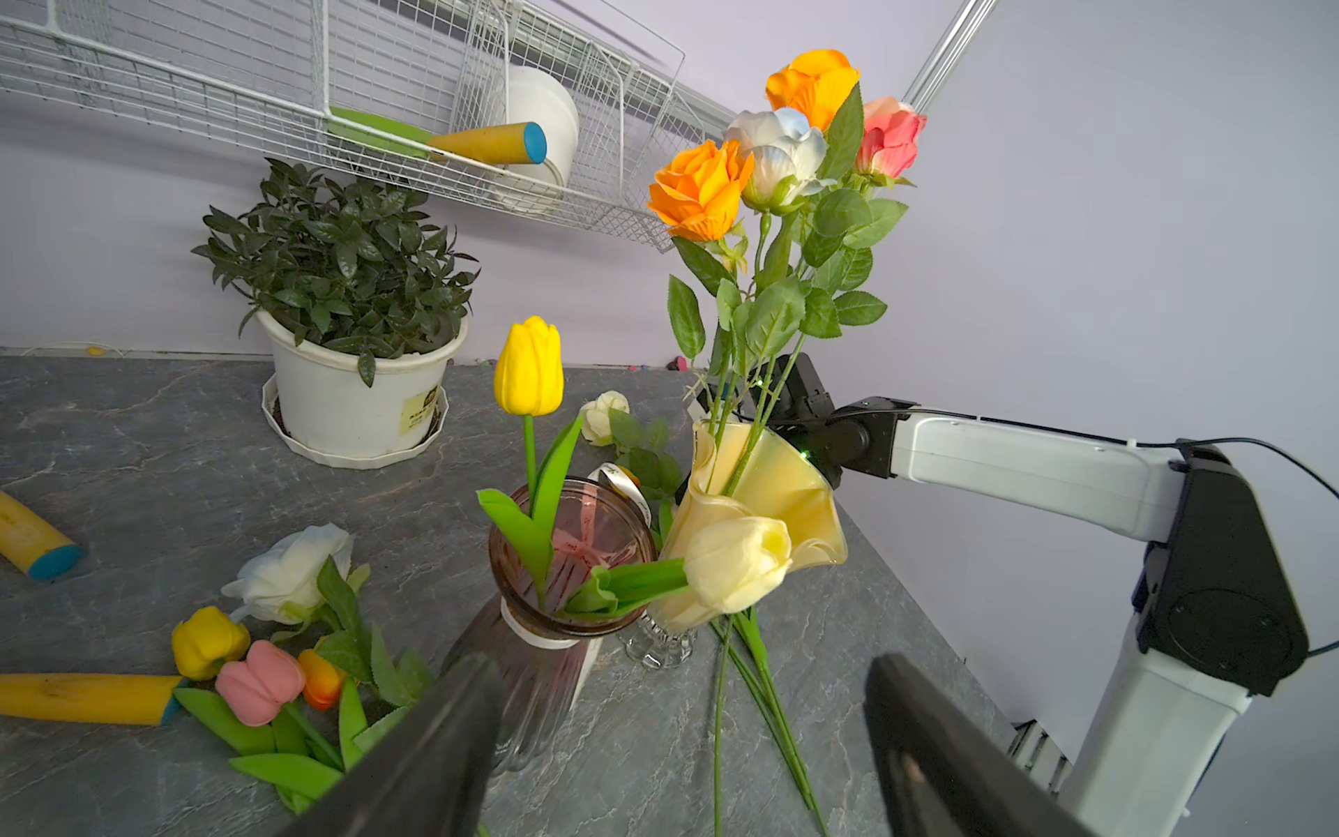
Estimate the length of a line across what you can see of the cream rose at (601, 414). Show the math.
Actual size ≈ 7.4 cm
Edge pixels: (589, 441), (613, 390)
Apparent size = √((613 - 589)² + (441 - 390)²) = 56 px
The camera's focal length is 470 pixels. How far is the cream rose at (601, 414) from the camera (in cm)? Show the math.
Depth = focal length · actual size / apparent size = 470 · 7.4 / 56 = 62.1 cm
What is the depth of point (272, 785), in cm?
30.0
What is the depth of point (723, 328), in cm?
34.7
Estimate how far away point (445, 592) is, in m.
0.429
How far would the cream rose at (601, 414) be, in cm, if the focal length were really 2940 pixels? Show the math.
Depth = focal length · actual size / apparent size = 2940 · 7.4 / 56 = 388.5 cm
